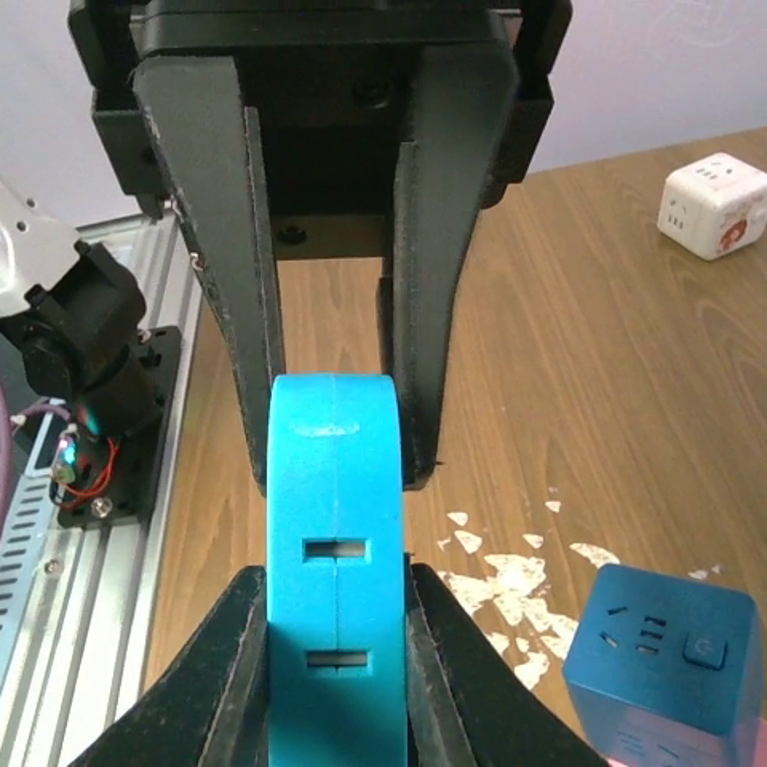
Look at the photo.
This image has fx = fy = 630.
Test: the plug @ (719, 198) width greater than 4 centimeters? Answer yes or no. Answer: yes
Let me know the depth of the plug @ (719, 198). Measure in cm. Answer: 46.1
